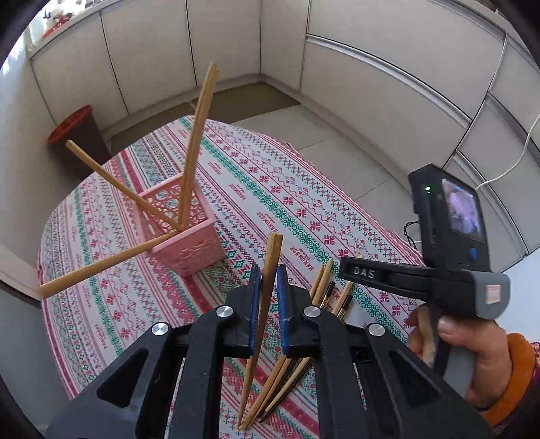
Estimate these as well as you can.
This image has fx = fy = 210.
quick check: the spot at [297, 195] or the pink basket at [191, 248] closer to cam?
Answer: the pink basket at [191, 248]
Distance from camera: which is greater, the spot at [253, 147] or the spot at [244, 207]?
Answer: the spot at [253, 147]
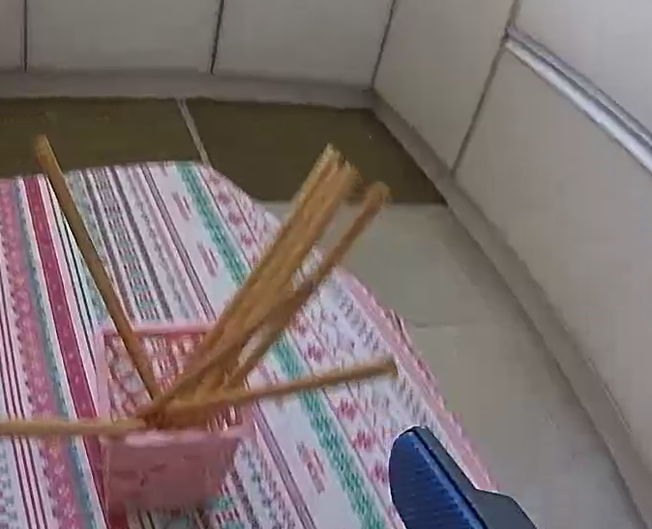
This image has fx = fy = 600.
quick check: the pink lattice holder at [172, 468] or the spot at [212, 51] closer to cam?
Answer: the pink lattice holder at [172, 468]
Distance from camera: which is greater, the spot at [377, 477] or the spot at [488, 408]?
Answer: the spot at [488, 408]
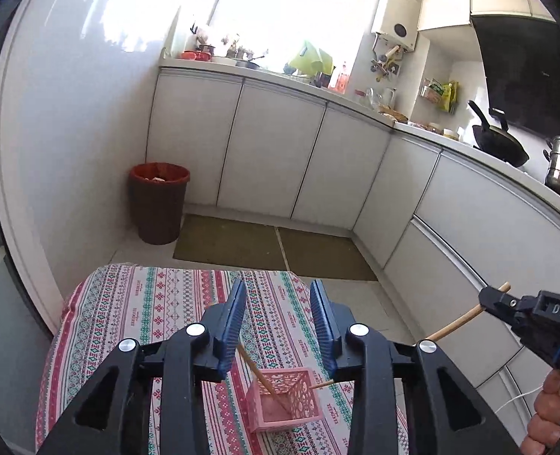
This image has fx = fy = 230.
quick check: the red-lined bin at [158, 202] or the striped tablecloth at [130, 322] closer to cam?
Answer: the striped tablecloth
Distance from camera: which is greater, the chopstick at [269, 388] or the pink basket at [287, 399]?
Answer: the pink basket
